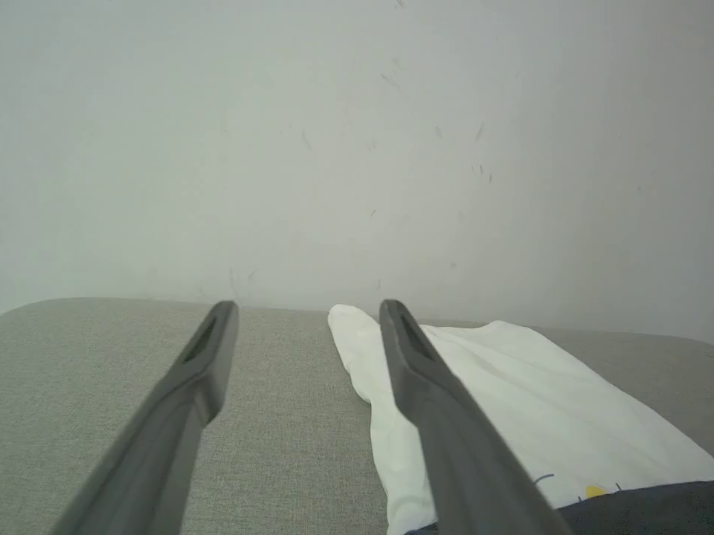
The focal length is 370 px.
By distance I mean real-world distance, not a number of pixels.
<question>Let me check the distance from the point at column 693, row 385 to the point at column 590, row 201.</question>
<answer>12.4 inches</answer>
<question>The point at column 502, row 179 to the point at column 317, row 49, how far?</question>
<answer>13.5 inches</answer>
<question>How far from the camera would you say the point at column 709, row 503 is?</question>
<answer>9.8 inches</answer>
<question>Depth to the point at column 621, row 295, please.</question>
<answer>28.1 inches</answer>
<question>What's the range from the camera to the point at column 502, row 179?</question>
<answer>23.5 inches</answer>
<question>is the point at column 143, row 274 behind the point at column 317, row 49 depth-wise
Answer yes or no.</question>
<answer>Yes</answer>
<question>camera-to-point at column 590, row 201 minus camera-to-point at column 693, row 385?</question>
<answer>8.0 inches</answer>
